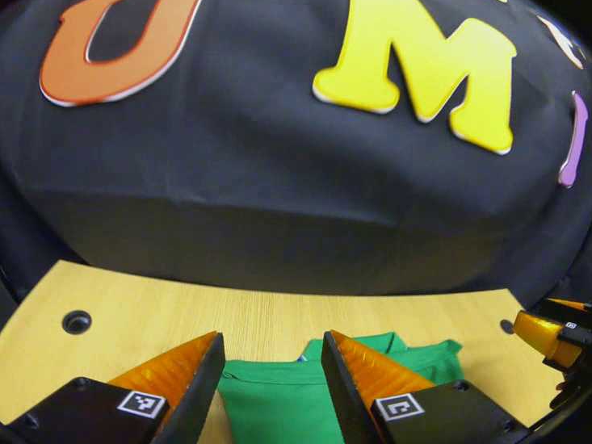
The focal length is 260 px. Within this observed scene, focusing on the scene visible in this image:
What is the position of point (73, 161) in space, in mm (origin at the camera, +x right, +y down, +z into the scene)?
(-328, -111, 268)

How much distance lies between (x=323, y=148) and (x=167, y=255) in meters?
0.310

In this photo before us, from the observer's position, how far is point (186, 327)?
337 millimetres

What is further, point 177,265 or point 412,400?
point 177,265

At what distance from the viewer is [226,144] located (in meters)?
0.300

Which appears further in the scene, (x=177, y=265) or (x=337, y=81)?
(x=177, y=265)

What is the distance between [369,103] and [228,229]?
0.909 ft

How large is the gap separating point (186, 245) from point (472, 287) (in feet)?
2.114

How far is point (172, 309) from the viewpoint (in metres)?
0.363

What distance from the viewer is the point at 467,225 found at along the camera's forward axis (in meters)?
0.400

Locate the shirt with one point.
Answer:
(283,433)

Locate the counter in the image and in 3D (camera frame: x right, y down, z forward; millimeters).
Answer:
(267, 320), at (-44, 179, 386)

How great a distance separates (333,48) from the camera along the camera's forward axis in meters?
0.246

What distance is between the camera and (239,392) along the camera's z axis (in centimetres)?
24.9

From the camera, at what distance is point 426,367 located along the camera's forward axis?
30.5cm

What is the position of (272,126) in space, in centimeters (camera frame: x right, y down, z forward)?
(-2.7, -13.2, 29.4)

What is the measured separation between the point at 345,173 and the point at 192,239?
25.0 cm

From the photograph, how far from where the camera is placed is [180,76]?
24.3 centimetres

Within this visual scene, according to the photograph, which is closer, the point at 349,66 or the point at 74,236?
the point at 349,66
